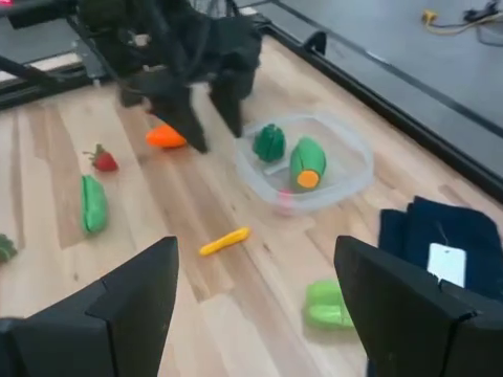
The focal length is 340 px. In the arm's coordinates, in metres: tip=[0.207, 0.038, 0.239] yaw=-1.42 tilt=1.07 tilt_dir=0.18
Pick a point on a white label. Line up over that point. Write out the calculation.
White label: pixel (446, 265)
Going straight down, the gripper lands: below the image
Gap right in the image ≈ 0.224 m
Gap up in the image ≈ 0.126 m
Image right, in the arm's axes = (cos(yaw), sin(yaw)) = (cos(-1.42), sin(-1.42)) = (0.150, -0.989)
Image up, in the arm's axes = (-sin(yaw), cos(yaw)) = (0.989, 0.150)
Move = gap right × image right + gap up × image up = 0.224 × (0.150, -0.989) + 0.126 × (0.989, 0.150) = (0.158, -0.203) m
New position = tip + move = (0.207, 0.038) + (0.158, -0.203) = (0.365, -0.165) m
Distance to move = √(0.158² + (-0.203)²) = 0.257 m
Lined up already (within 0.02 m)? 0.257 ≥ 0.02, so no
